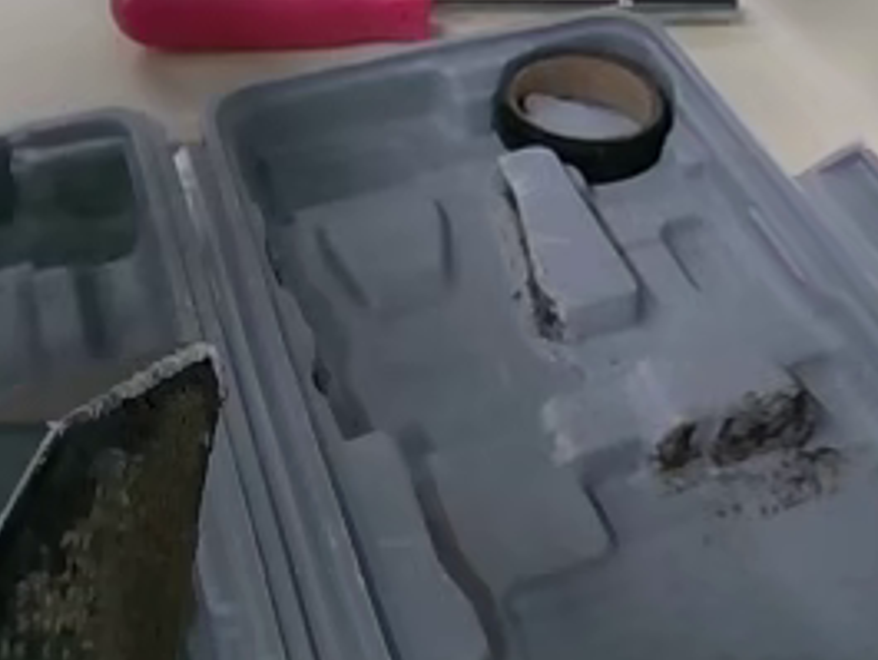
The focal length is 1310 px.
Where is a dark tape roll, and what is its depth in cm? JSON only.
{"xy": [578, 74], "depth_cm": 33.1}
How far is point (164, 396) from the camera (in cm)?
8.8
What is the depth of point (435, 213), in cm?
31.4
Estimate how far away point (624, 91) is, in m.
0.327
